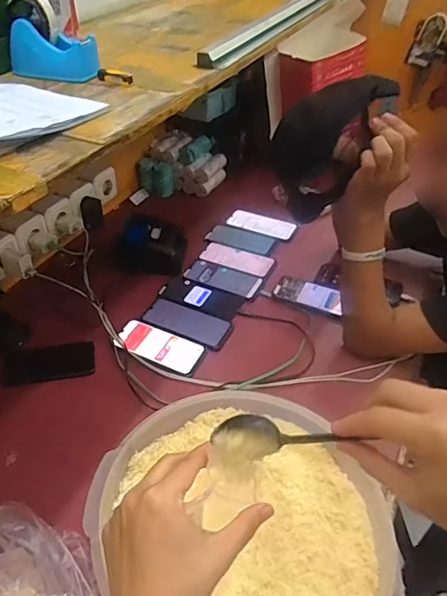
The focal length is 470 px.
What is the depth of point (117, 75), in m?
0.679
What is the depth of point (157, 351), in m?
0.844
